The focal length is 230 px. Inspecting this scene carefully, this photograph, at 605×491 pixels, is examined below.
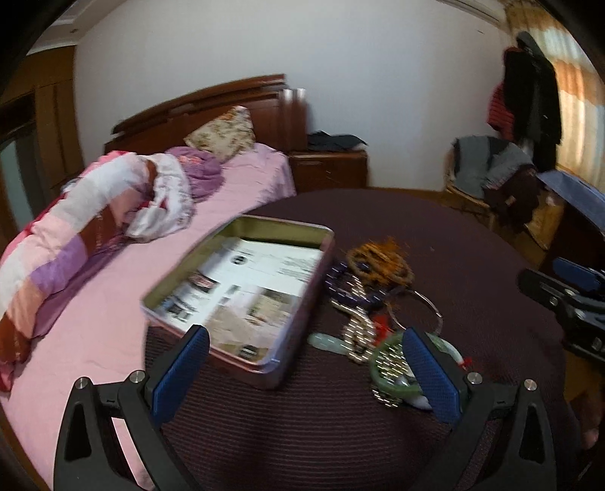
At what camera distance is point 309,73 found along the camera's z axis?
1.36m

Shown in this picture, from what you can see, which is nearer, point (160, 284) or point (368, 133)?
point (160, 284)

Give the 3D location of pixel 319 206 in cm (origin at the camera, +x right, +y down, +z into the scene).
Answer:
(2.9, -10.7, 44.7)

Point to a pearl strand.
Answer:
[357, 332]

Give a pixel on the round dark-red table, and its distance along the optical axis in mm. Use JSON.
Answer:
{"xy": [473, 234], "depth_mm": 345}

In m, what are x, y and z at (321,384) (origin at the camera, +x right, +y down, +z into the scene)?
(0.014, 0.106, 0.180)

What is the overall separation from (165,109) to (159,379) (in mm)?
2166

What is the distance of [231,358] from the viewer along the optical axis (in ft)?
0.51

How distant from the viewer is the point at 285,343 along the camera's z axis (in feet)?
0.57

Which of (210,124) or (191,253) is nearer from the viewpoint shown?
(191,253)

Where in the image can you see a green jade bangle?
(393,389)

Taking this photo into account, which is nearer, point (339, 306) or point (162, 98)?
point (339, 306)

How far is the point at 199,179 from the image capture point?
90.6 cm

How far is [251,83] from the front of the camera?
4.310 ft

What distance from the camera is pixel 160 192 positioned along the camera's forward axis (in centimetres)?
74.0

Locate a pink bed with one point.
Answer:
(106,310)

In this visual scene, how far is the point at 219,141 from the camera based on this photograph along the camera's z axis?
4.237 feet

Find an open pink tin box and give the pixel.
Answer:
(267, 340)

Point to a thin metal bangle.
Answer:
(418, 308)

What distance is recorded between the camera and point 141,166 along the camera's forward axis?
2.312ft

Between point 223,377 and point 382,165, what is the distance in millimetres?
2013

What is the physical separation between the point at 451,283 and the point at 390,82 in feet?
6.15

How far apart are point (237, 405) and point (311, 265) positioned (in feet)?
0.63
